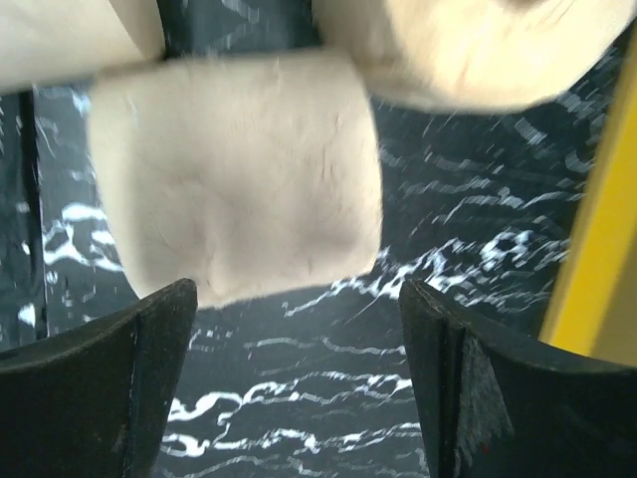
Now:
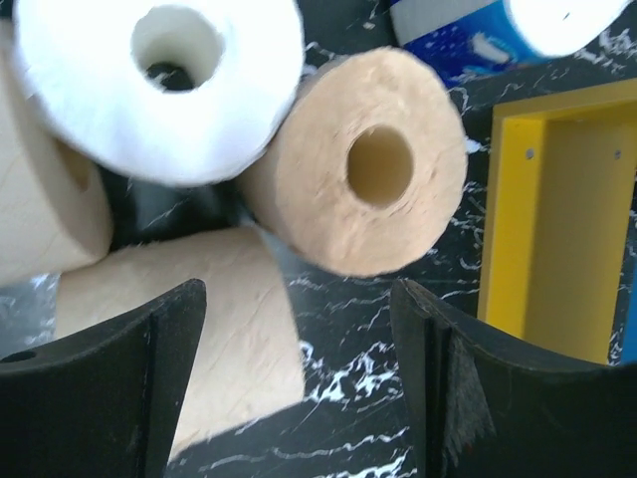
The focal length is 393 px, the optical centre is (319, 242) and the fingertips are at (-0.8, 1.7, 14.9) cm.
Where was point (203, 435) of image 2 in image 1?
[254, 290]
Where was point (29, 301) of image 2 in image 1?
[74, 128]
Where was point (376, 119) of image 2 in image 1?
out of view
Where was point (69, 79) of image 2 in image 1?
out of view
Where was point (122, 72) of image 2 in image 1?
out of view
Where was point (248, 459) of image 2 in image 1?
[296, 344]
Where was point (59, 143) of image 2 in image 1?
out of view
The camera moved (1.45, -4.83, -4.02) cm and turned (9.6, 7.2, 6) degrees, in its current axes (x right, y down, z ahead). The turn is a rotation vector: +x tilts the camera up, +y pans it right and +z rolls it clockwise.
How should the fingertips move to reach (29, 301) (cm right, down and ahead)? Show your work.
Match in image 1: (74, 128)
Lens distortion: small
With the camera's turn undone = (74, 128) rotated by (-9.6, -7.2, -6) degrees = (0, 220)
Shift in y = 220 − 301 = -81 px
Pixels from centre = 220 − 242 = -22 px
Depth = (focal length × move down − pixels from centre × move ahead) / shift = (393 × (-4.83) − (-22) × (-4.02)) / (-81) = (-1898.19 − 88.44) / (-81) = -1986.63 / (-81) = 24.5 cm
Right of the camera ≈ -18.3 cm
Down from the camera ≈ 3.7 cm
Offset = (right, down, depth) − fingertips = (-18.3, 3.7, 24.5) − (-0.8, 1.7, 14.9) = (-17.5, 2.0, 9.6) cm
Would closing now pinch that exact spot? no
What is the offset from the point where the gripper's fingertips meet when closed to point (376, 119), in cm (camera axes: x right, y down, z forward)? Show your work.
Match in image 1: out of view, so can't triangulate
Depth by eye ≈ 19.3 cm
Right of the camera = (x − centre x) × depth / focal length = (376 − 319) × 19.3 / 393 = 2.8 cm
Down from the camera = (y − centre y) × depth / focal length = (119 − 242) × 19.3 / 393 = -6.0 cm
Offset = (right, down, depth) − fingertips = (2.8, -6.0, 19.3) − (-0.8, 1.7, 14.9) = (3.6, -7.7, 4.4) cm
Would closing now pinch that exact spot? no
